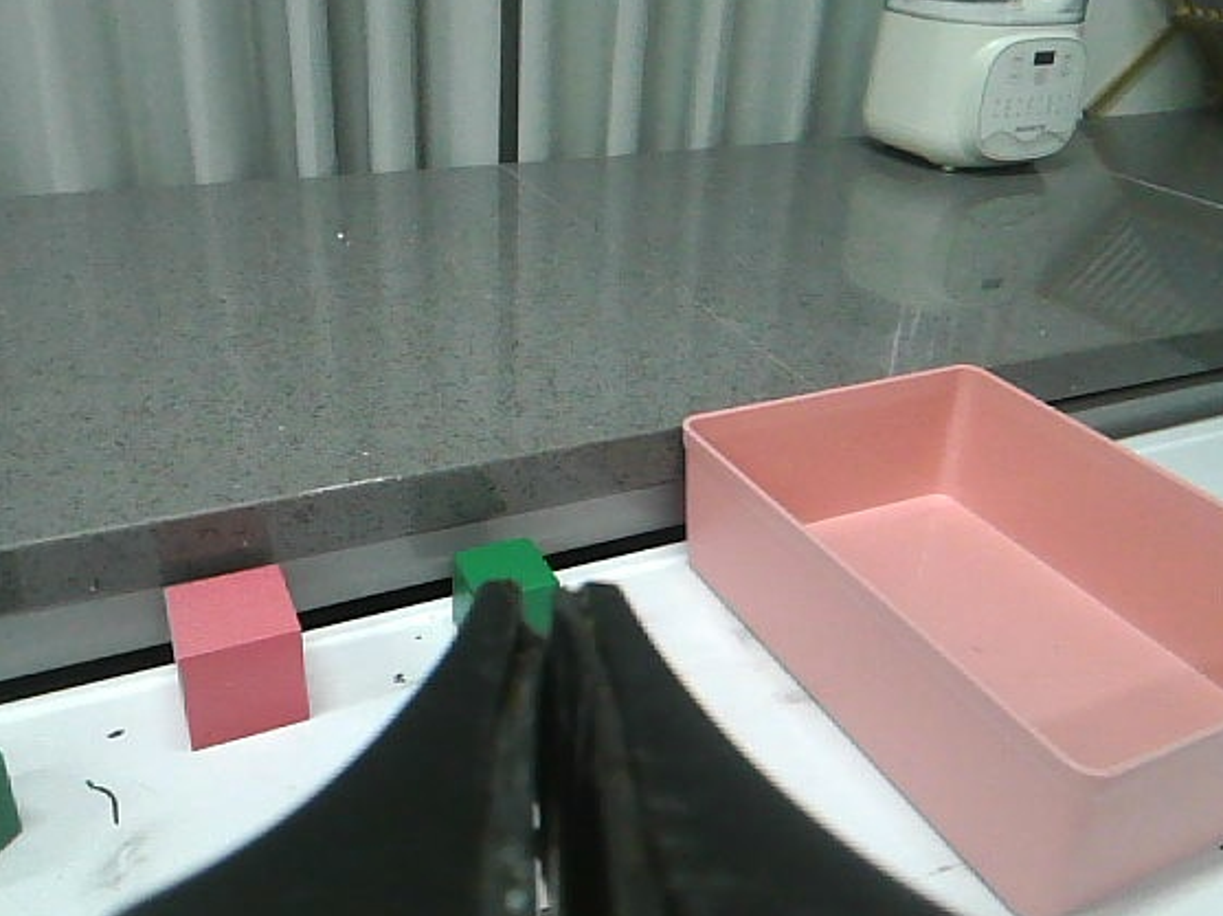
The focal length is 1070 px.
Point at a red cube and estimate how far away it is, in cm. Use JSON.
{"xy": [236, 633], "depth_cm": 53.4}
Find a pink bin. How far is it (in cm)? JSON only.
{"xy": [1015, 607], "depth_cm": 66.9}
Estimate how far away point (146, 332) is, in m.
0.765
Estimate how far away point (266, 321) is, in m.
0.793
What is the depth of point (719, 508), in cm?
63.1
